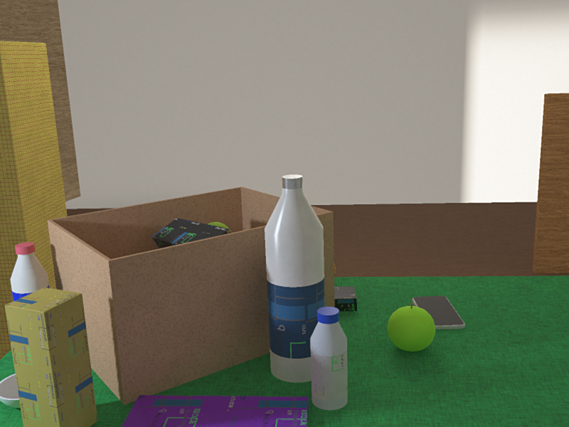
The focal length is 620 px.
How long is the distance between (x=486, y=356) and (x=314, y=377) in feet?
1.04

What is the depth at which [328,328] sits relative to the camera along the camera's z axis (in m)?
0.85

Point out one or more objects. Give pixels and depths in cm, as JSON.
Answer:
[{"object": "bottle", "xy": [293, 281], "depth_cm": 90.3}, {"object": "box", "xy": [52, 359], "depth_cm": 77.4}, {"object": "phone", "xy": [440, 312], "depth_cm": 116.0}]

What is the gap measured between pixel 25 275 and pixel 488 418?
758 millimetres

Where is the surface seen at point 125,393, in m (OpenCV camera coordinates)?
(-0.231, 0.262, 0.897)

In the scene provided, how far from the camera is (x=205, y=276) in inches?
37.04

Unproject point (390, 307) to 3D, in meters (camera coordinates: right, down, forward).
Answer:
(0.207, 0.184, 1.209)

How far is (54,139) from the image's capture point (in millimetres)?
2727

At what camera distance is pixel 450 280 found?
52.92 inches

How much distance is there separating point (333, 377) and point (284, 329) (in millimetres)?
112

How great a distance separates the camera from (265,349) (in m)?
1.03

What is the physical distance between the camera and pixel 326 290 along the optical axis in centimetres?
109.3

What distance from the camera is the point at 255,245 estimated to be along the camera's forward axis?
98.5cm

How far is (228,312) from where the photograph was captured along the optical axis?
0.98m

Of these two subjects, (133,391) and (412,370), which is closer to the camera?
(133,391)

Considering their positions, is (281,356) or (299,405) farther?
(281,356)

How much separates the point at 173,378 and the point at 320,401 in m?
0.23

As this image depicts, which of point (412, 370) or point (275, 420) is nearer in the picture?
point (275, 420)
